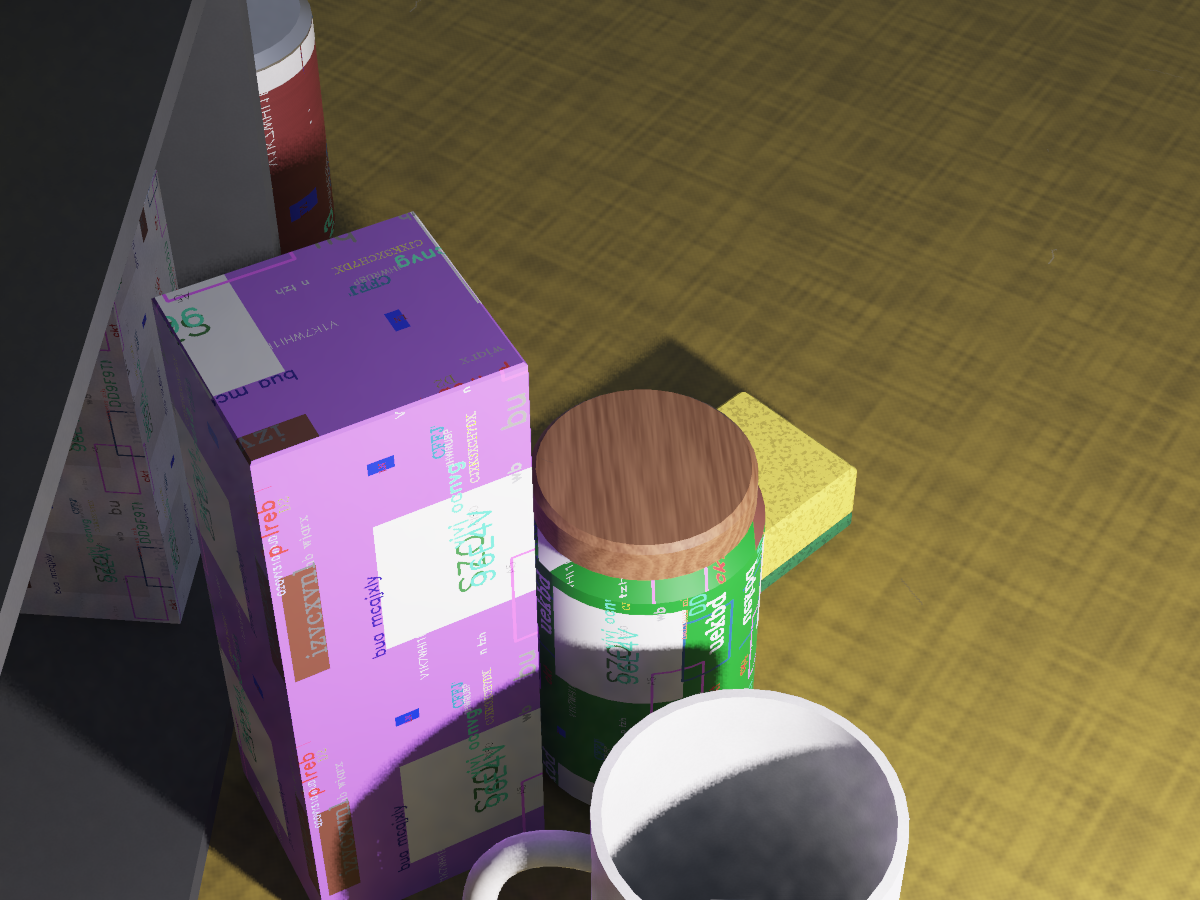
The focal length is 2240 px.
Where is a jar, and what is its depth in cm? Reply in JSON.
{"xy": [640, 568], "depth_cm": 64.2}
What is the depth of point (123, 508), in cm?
73.2
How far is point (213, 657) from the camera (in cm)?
76.3
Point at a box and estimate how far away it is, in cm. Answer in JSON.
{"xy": [366, 552], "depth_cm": 59.1}
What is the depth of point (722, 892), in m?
0.701
